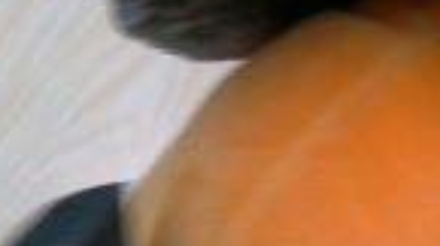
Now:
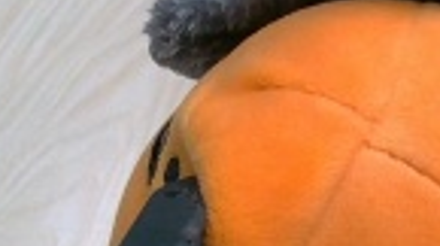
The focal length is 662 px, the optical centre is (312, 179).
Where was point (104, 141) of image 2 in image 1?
[110, 145]
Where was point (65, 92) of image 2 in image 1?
[71, 92]
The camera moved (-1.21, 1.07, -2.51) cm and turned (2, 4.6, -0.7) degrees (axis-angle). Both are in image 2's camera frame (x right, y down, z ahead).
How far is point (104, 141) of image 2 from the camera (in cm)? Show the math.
In image 1: (110, 145)
Lens distortion: small
With the camera's turn undone = (110, 145) rotated by (-2, -4.6, 0.7) degrees = (51, 165)
Shift in x = 51 − 104 = -53 px
Pixels from centre = 51 − 312 = -261 px
Depth = (focal length × move right − pixels from centre × move ahead) ÷ shift = (662 × (-1.21) − (-261) × (-2.51)) ÷ (-53) = (-801.02 − 655.11) ÷ (-53) = -1456.13 ÷ (-53) = 27.5 cm
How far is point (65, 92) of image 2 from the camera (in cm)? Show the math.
In image 1: (71, 92)
Lens distortion: small
With the camera's turn undone = (71, 92) rotated by (-2, -4.6, 0.7) degrees = (11, 110)
Shift in x = 11 − 65 = -54 px
Pixels from centre = 11 − 312 = -301 px
Depth = (focal length × move right − pixels from centre × move ahead) ÷ shift = (662 × (-1.21) − (-301) × (-2.51)) ÷ (-54) = (-801.02 − 755.51) ÷ (-54) = -1556.53 ÷ (-54) = 28.8 cm
